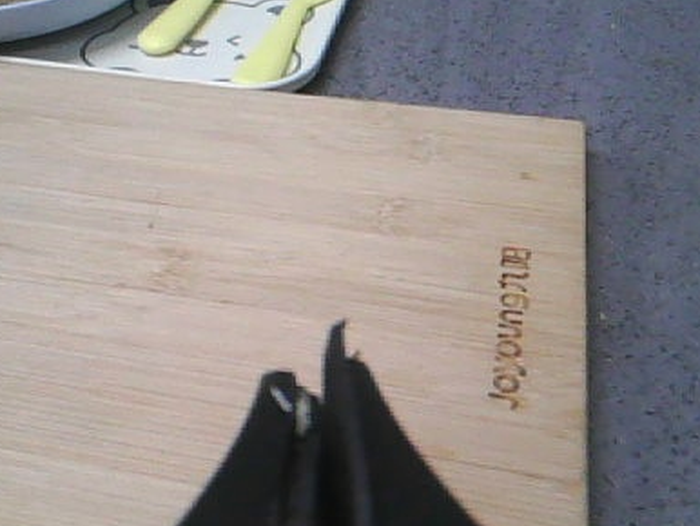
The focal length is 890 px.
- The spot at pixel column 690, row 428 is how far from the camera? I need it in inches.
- Around 11.4 in.
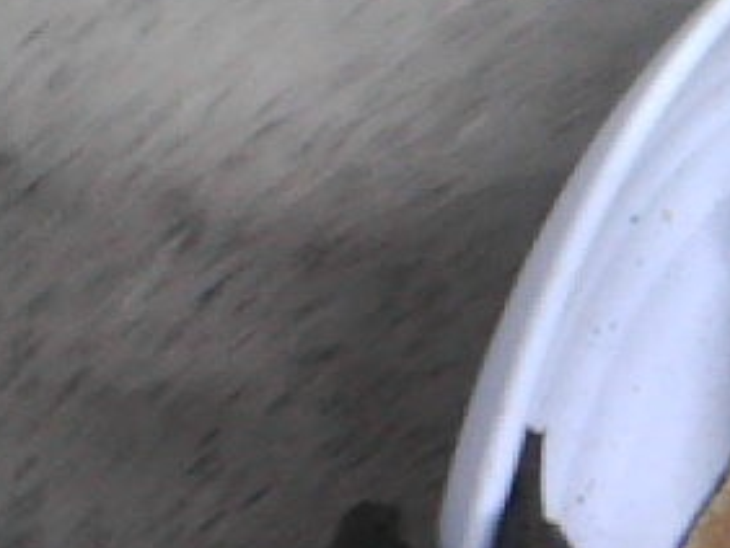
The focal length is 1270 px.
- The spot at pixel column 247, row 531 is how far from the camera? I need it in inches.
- Around 7.8 in.
